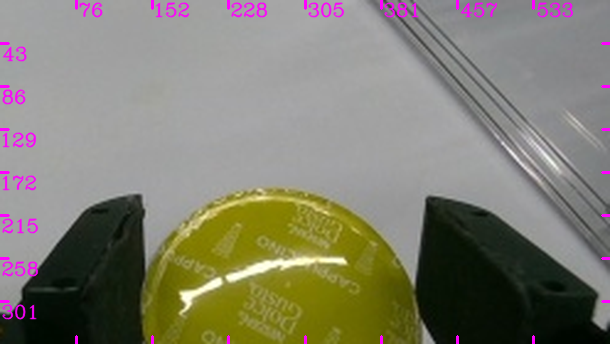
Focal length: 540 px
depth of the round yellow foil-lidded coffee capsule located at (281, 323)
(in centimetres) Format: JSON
{"answer_cm": 8.9}
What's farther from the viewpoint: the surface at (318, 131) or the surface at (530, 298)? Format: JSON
{"answer": "surface at (318, 131)"}
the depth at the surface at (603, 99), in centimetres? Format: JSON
{"answer_cm": 22.7}
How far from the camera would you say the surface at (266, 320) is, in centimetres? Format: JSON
{"answer_cm": 8.9}
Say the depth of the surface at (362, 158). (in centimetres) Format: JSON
{"answer_cm": 19.3}
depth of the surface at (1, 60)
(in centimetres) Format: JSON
{"answer_cm": 20.2}
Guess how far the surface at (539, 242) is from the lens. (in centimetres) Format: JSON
{"answer_cm": 18.1}
